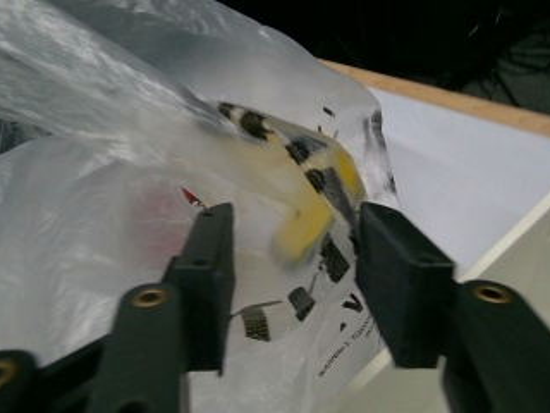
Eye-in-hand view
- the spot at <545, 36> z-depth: 63.4 in
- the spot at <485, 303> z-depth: 2.7 in
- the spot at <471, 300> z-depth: 2.8 in
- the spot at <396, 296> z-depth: 3.2 in
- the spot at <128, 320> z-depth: 2.3 in
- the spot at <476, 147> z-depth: 12.3 in
